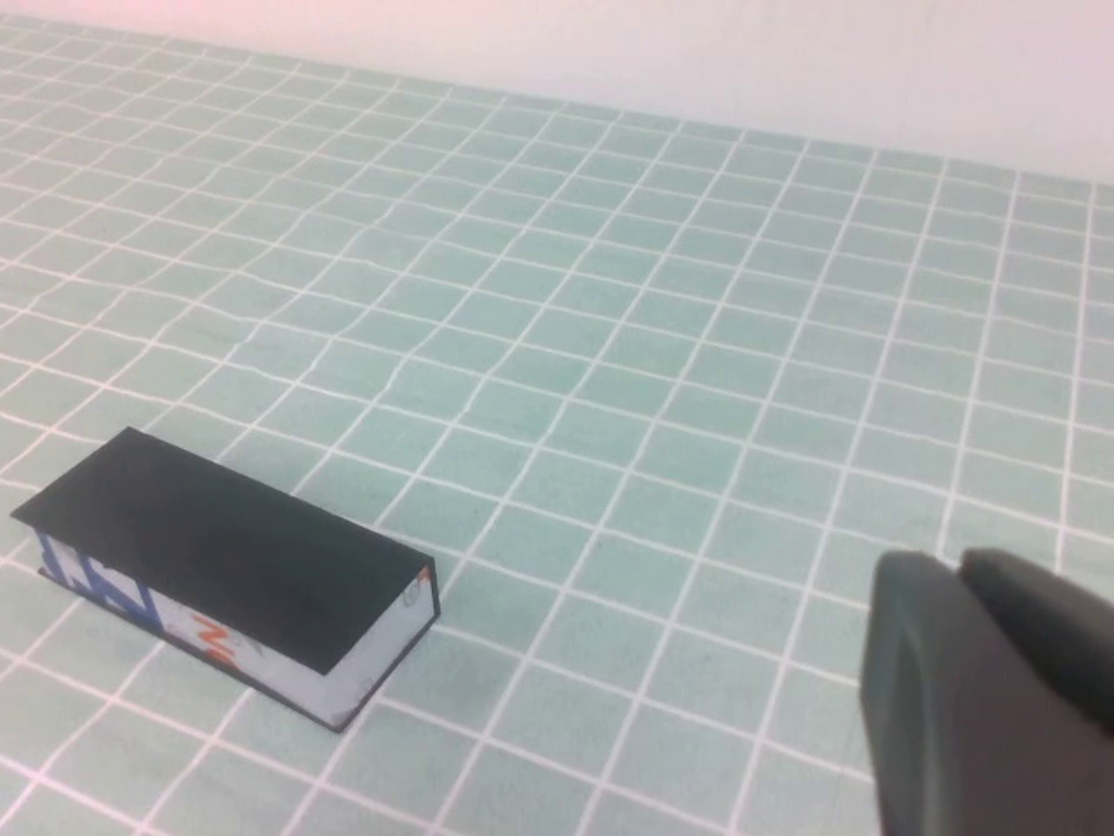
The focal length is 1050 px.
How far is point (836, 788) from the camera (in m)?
0.390
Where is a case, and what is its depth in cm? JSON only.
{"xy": [227, 573], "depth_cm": 41.6}
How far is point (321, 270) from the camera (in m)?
0.655
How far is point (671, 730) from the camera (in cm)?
40.9
